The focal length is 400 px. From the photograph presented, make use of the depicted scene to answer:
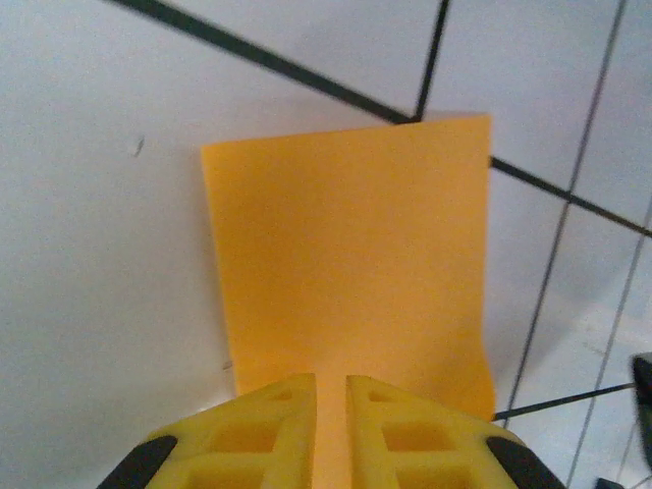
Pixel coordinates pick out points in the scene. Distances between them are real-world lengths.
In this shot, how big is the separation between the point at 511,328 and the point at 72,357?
0.511ft

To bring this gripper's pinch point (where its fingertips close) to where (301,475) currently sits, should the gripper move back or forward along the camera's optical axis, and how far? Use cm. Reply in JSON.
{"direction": "back", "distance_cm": 3.7}

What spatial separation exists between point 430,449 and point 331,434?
52 millimetres

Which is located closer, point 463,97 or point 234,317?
point 234,317

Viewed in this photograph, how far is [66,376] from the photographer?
0.076m

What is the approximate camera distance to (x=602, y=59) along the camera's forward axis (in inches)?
6.47

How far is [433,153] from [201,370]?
0.086 metres

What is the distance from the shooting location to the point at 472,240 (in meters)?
0.138

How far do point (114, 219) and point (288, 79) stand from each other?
4.7cm

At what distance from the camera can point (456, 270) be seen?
13.6 centimetres

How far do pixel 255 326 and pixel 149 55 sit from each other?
0.060 metres

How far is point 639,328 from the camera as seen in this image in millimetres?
263

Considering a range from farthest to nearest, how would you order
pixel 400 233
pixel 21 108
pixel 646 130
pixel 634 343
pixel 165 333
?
pixel 634 343, pixel 646 130, pixel 400 233, pixel 165 333, pixel 21 108

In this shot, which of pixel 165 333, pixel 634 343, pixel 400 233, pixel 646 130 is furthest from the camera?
pixel 634 343

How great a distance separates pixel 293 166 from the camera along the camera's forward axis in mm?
93

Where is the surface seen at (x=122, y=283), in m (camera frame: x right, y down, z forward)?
(-0.039, 0.007, 0.078)

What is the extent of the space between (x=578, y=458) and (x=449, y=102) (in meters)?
0.248

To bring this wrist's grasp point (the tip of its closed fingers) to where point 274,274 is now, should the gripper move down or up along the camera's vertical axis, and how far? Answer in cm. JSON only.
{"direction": "up", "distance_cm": 2.8}

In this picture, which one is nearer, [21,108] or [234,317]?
[21,108]

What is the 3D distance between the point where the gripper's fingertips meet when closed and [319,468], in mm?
39

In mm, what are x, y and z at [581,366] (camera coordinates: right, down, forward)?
(141, 65, 219)

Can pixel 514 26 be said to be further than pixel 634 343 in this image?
No

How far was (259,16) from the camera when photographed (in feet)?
0.270

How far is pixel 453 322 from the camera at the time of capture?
0.141 meters

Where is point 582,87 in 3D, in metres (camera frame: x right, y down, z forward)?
(0.103, -0.064, 0.160)

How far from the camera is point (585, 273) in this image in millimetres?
197

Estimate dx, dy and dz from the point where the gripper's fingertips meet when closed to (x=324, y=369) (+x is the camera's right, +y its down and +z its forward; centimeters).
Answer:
(-0.1, -0.1, 1.7)
